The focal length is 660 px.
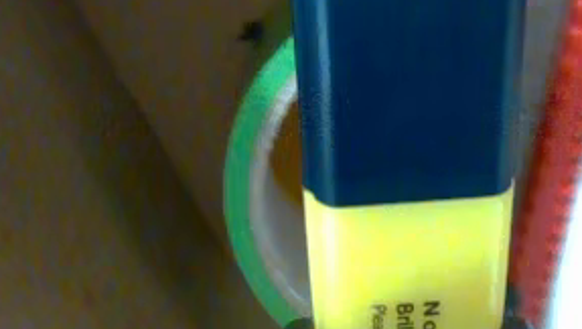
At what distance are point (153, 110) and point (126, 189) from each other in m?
0.026

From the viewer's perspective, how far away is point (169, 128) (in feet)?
0.563

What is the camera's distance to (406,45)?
0.065 metres

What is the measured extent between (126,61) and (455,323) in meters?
0.112

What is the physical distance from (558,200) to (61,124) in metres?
0.095

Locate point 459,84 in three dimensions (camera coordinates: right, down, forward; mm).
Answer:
(18, -8, 66)

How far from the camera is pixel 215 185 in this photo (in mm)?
179

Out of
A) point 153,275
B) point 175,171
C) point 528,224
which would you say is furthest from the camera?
point 175,171

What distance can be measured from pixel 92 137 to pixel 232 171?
4.0 centimetres

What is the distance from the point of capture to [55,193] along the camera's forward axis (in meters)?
0.126

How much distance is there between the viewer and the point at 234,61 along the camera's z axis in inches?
6.46

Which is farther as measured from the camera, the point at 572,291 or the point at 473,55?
the point at 572,291

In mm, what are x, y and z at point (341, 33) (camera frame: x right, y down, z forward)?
(5, -13, 64)

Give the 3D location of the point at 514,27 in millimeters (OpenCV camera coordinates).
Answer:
(23, -14, 65)

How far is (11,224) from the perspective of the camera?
112 mm

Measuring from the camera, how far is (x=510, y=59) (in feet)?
0.216

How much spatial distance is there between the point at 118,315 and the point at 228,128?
0.057 meters

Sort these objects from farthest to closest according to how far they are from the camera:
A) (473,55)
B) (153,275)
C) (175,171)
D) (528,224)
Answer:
(175,171), (153,275), (528,224), (473,55)

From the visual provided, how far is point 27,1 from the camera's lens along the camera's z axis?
142mm

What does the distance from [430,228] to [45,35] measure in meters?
0.102

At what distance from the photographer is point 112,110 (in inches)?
6.27

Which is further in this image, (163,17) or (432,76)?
(163,17)

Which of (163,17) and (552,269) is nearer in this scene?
(552,269)
